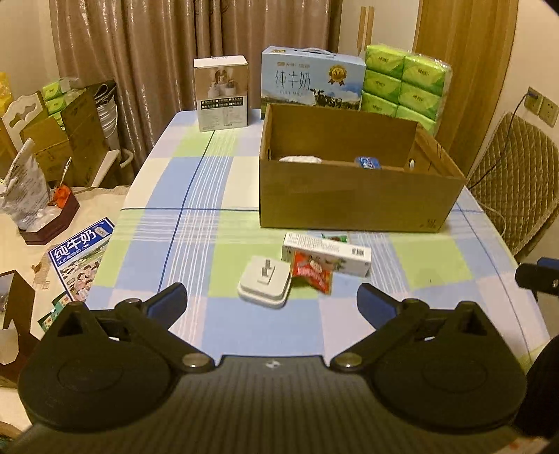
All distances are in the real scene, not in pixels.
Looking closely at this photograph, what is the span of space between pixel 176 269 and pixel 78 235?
0.492m

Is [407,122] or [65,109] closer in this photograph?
[407,122]

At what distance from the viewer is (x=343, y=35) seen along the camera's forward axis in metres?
1.144

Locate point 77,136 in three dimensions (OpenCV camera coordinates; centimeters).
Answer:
(-87.4, -38.3, 87.7)

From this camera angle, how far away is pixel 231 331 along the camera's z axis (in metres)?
0.302

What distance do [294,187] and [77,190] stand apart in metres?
1.056

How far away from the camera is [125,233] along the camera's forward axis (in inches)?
16.04

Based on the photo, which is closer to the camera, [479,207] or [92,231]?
[479,207]

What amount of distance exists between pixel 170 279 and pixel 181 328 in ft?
0.267

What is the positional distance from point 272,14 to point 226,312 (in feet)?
4.878

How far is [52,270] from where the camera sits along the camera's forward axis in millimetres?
495

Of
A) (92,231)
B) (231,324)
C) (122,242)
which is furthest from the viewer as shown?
(92,231)

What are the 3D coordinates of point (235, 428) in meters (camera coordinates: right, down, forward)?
(-0.007, 0.040, 0.038)

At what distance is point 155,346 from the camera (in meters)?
0.064

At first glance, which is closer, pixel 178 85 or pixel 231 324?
pixel 231 324

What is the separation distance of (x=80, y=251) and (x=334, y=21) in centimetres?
167.2

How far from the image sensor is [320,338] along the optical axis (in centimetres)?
30.0

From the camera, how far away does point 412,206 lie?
0.384m

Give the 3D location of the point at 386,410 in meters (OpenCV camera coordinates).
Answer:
(0.024, 0.040, 0.041)

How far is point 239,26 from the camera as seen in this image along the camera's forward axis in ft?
3.838

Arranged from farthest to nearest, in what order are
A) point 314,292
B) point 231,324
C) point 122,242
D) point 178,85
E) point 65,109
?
1. point 178,85
2. point 65,109
3. point 122,242
4. point 314,292
5. point 231,324

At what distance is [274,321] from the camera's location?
0.316 meters

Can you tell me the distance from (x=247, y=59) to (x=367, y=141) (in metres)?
1.173
